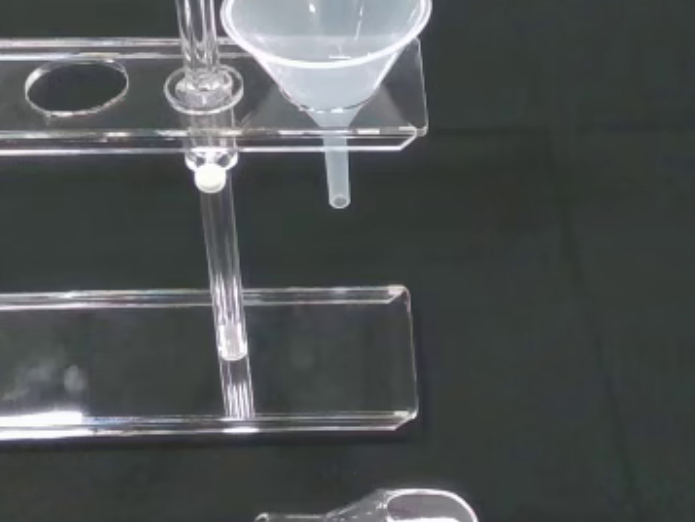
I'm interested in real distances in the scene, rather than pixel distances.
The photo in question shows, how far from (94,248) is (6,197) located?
78 mm

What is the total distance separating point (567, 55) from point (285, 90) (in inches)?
16.46

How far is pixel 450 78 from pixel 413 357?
10.55 inches

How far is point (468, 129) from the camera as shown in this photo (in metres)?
0.81

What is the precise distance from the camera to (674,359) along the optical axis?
65.7cm

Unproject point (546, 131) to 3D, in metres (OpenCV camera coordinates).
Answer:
(0.135, -0.088, 0.803)

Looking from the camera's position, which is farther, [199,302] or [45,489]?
[199,302]

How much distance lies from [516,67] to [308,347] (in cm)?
30.9

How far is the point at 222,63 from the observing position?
0.53 m

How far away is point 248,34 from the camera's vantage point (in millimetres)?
502

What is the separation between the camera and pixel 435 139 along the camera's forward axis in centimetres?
79.6

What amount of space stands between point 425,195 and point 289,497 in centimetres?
24.0

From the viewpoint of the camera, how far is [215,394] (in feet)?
2.09

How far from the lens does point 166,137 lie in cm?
50.2

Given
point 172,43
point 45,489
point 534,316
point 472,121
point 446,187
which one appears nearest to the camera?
point 172,43

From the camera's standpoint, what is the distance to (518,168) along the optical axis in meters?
0.77

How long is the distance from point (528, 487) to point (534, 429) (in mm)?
37

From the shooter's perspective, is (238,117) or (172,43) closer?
(238,117)

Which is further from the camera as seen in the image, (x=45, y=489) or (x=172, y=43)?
(x=45, y=489)

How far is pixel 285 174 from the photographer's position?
77.1cm

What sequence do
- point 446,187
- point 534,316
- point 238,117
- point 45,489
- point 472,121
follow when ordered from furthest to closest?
point 472,121 > point 446,187 > point 534,316 > point 45,489 > point 238,117

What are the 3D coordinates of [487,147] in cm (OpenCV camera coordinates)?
(9.4, -7.6, 79.1)

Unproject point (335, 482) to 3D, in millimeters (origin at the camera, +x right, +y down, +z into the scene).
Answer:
(-6, 109, 599)
